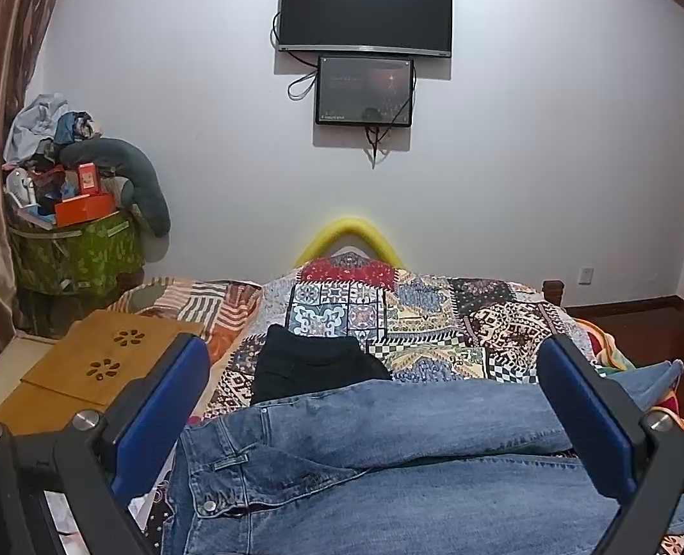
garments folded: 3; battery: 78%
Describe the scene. A bed with a patterned patchwork cover has clothes laid out on it, in front of a plain pale wall. Two dark screens hang on the wall, and a green container piled with items stands on the left. The blue-padded jaws of a gripper show at the sides of the view.
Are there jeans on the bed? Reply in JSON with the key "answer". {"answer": "yes"}
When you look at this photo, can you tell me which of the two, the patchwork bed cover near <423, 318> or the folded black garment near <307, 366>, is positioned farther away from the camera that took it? The patchwork bed cover is farther.
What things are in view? In view are blue jeans, a black garment, a patchwork bed cover, a tan board with flower cutouts, a piled-up green container, a curved yellow object and two wall-mounted screens.
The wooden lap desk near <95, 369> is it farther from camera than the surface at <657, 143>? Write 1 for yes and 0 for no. 0
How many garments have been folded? 3 garments have been folded.
